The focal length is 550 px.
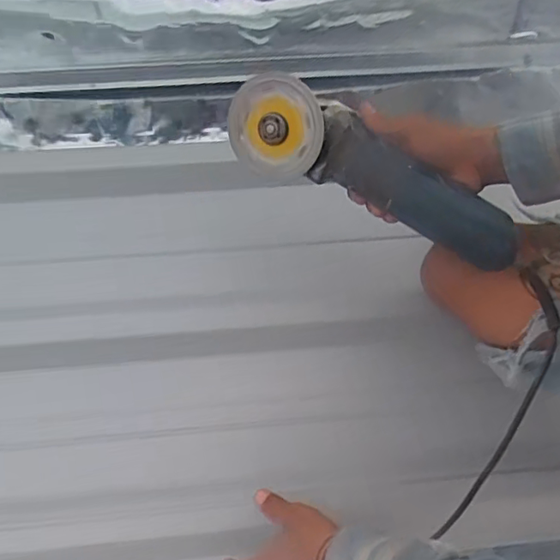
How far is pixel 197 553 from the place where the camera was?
59.3cm

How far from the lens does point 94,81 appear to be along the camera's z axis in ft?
2.710

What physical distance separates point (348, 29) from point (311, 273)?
38.1cm

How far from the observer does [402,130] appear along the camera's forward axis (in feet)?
1.693

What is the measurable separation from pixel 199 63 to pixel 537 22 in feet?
1.757

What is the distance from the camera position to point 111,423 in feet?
2.041

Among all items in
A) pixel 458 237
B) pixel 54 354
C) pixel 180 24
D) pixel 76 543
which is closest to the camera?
pixel 458 237

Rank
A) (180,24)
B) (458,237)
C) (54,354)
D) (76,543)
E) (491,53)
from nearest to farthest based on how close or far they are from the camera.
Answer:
(458,237), (76,543), (54,354), (180,24), (491,53)

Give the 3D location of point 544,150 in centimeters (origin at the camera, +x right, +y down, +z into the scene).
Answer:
(22.6, -11.1, 47.4)

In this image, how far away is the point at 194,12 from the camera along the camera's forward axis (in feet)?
2.570

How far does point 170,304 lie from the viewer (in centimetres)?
65.8

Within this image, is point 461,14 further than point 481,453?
Yes

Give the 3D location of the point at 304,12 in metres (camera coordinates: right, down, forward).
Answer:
(0.034, -0.377, 0.781)

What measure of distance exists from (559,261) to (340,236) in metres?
0.272

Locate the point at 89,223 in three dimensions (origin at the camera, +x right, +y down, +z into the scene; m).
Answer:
(-0.238, -0.071, 0.692)

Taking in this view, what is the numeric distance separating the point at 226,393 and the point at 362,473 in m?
0.178

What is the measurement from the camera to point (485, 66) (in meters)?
0.898

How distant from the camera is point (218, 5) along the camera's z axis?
0.776 metres

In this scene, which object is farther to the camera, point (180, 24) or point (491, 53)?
point (491, 53)

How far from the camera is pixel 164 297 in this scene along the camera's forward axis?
2.176 feet

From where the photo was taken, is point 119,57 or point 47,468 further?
point 119,57

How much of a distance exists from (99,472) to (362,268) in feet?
1.256

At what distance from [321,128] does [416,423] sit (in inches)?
13.92
